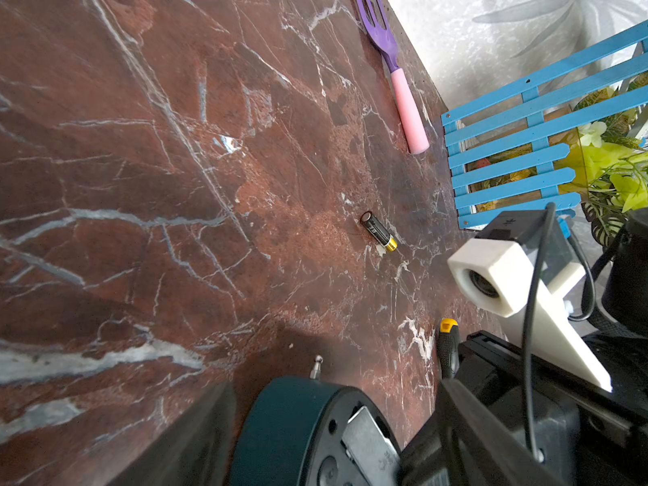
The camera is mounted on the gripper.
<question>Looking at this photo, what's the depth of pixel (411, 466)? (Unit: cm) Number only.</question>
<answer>14.0</answer>
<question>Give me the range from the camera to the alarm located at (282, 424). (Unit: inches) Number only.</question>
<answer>5.0</answer>
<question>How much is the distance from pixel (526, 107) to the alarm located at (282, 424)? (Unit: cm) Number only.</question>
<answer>53.6</answer>
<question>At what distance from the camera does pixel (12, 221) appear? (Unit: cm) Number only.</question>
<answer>9.9</answer>
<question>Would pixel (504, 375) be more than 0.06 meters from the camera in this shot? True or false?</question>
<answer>true</answer>
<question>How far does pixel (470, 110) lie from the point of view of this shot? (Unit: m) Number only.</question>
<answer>0.484</answer>
